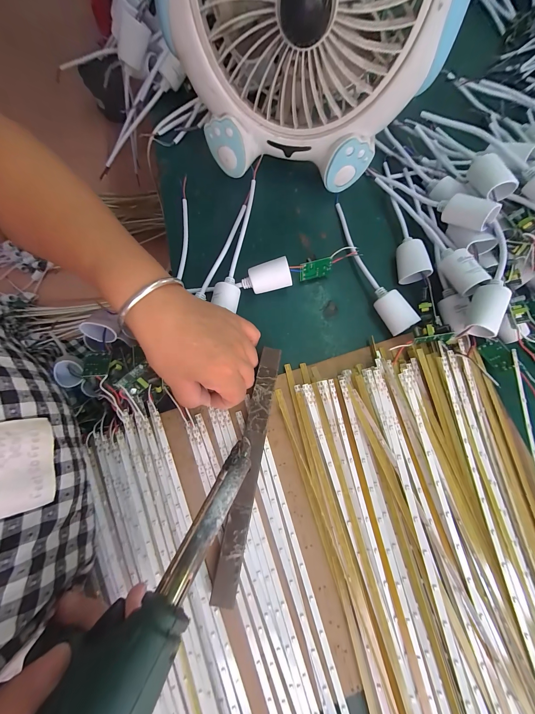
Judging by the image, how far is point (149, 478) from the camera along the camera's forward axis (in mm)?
229

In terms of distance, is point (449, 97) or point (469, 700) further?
point (449, 97)

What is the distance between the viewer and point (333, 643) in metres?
0.21

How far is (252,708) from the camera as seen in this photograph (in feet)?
0.66

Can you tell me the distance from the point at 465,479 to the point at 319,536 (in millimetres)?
141

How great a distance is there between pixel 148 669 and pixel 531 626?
29.5 cm

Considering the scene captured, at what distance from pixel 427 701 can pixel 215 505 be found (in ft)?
0.77

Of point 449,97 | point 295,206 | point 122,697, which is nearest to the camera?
point 122,697

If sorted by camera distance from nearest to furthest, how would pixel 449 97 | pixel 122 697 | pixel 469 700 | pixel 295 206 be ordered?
pixel 122 697, pixel 469 700, pixel 295 206, pixel 449 97

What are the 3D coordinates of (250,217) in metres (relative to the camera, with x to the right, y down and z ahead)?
(-0.021, -0.171, 0.309)

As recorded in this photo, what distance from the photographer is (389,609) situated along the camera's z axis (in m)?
0.21

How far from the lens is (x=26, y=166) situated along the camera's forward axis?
196mm

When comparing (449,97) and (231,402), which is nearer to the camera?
(231,402)

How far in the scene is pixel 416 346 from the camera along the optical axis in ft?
0.88

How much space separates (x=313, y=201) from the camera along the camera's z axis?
0.33 metres

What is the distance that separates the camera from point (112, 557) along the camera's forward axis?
21.9 cm

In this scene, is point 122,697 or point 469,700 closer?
point 122,697

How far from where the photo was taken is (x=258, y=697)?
0.662 ft

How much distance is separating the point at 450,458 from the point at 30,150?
17.25 inches

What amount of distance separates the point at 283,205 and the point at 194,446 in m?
0.30

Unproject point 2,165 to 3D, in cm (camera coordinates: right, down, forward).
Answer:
(-20.0, -14.4, 19.1)

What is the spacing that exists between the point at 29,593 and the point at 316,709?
0.23 m

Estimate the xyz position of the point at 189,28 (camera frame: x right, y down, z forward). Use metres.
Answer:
(-0.066, -0.278, 0.214)
